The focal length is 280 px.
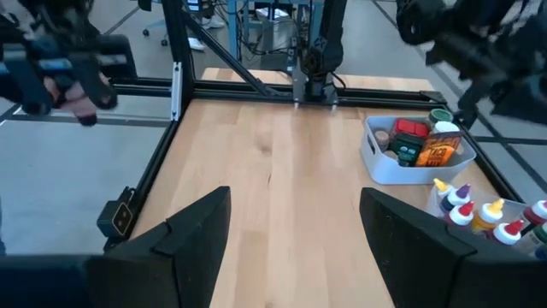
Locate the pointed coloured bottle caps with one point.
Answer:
[471,209]

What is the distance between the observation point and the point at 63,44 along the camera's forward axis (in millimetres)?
301

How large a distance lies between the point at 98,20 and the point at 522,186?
4.378m

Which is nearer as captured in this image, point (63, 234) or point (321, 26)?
point (321, 26)

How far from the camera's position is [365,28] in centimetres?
369.2

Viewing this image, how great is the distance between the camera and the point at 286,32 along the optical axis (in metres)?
3.007

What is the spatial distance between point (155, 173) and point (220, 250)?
54.1cm

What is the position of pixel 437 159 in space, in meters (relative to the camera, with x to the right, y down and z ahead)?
(0.336, 0.015, 0.563)

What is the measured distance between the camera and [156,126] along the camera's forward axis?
202.4cm

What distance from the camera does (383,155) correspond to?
21.74 inches

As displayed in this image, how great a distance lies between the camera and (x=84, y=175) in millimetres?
1652

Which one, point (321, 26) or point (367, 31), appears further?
point (367, 31)

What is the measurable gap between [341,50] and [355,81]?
23.2 centimetres

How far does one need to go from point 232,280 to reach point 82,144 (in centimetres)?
189.3

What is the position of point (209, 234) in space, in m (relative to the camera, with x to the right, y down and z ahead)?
(-0.018, 0.024, 0.080)

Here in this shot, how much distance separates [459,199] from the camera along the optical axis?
1.441 ft

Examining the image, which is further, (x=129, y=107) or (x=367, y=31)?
(x=367, y=31)

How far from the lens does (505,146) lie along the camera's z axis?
2012 mm
